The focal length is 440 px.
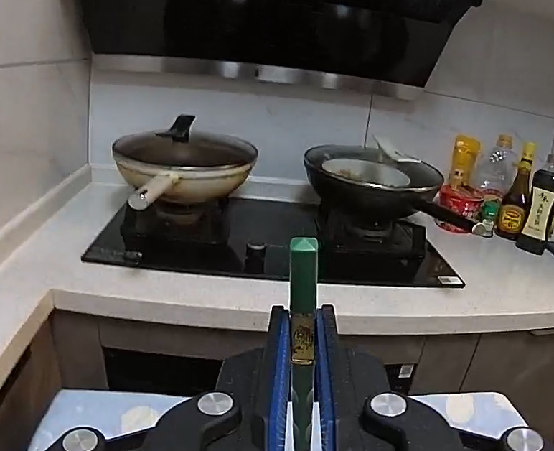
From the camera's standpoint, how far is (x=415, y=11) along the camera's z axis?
0.878m

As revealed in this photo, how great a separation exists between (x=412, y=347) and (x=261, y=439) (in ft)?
2.520

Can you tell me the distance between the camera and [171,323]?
713 millimetres

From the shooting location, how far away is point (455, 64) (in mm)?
1149

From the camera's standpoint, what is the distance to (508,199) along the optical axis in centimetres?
110.6

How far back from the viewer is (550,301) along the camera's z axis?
2.627ft

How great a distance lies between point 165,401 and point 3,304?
31.6 cm

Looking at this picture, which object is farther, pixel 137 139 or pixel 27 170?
pixel 137 139

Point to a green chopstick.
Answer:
(303, 312)

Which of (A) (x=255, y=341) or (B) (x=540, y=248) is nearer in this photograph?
(A) (x=255, y=341)

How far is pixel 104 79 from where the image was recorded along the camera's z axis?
3.644ft

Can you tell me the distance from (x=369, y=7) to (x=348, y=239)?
538 mm

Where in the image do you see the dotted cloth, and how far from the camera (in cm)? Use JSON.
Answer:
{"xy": [466, 408], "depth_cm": 58.2}

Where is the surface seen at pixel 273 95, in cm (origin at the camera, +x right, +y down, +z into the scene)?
(-1.1, -34.8, 115.4)

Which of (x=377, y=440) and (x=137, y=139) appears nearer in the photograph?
(x=377, y=440)

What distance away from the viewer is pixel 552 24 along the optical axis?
1097 millimetres

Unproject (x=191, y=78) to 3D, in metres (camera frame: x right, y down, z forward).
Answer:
(-0.231, -0.390, 1.125)

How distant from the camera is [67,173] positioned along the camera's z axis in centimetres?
104.6

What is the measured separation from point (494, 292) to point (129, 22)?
3.386ft
